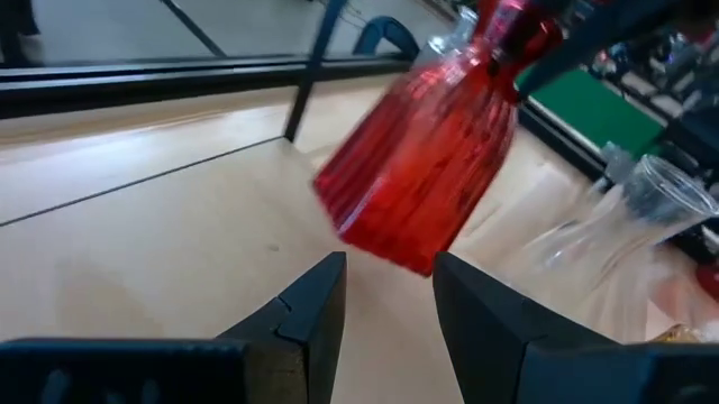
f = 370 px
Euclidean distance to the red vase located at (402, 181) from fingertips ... 4cm
